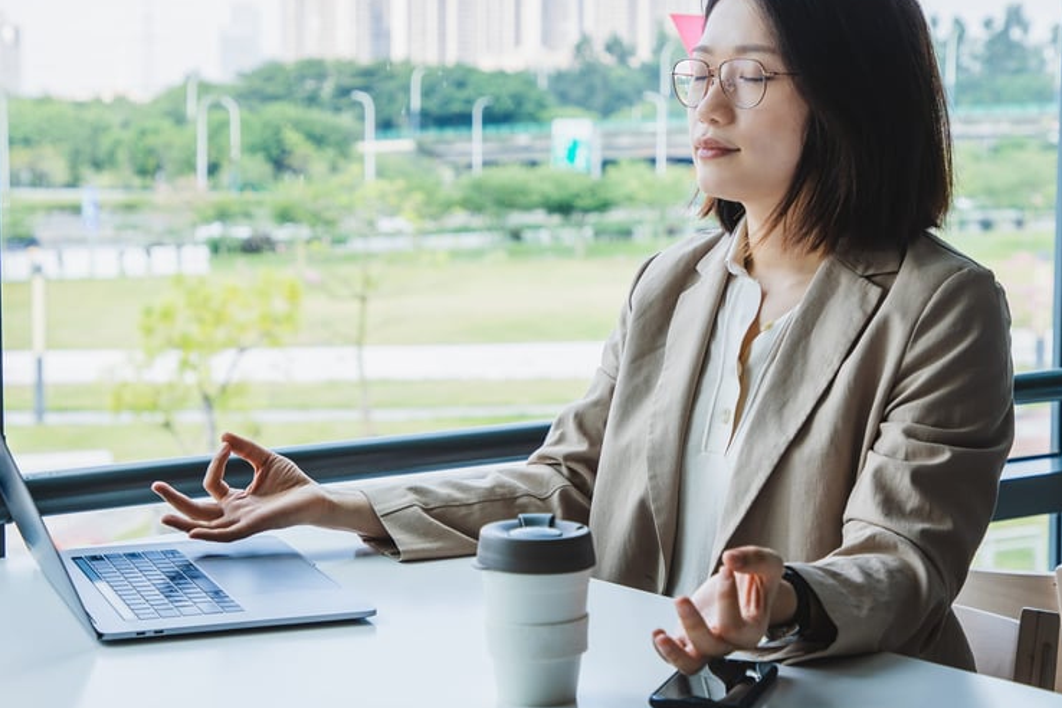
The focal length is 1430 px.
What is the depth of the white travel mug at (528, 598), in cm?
123.1
